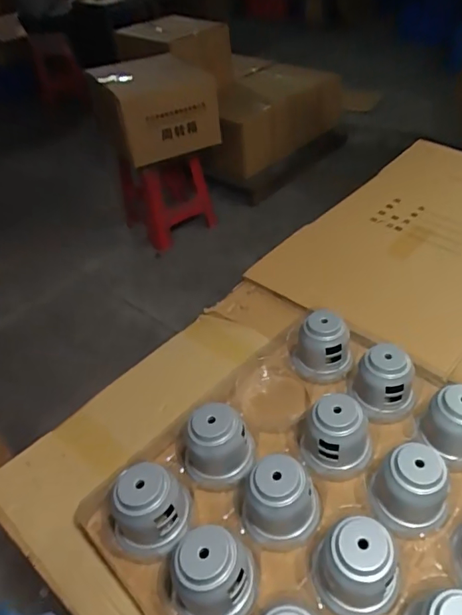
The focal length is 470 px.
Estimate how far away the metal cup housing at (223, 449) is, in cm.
57.7
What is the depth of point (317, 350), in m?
0.65
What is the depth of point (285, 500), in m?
0.49
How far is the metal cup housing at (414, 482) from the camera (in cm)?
52.2
